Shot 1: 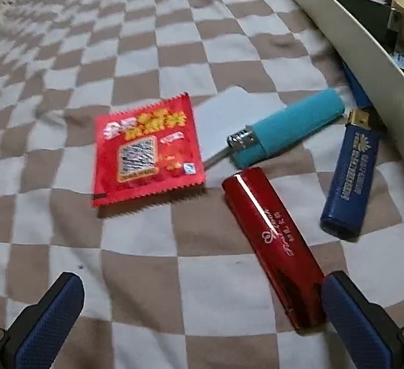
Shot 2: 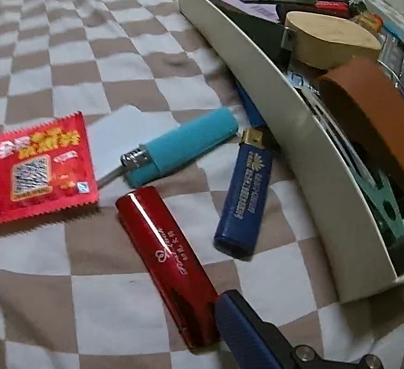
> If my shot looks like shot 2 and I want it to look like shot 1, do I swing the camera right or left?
left
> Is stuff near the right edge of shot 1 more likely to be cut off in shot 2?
no
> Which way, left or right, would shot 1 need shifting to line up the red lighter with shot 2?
left
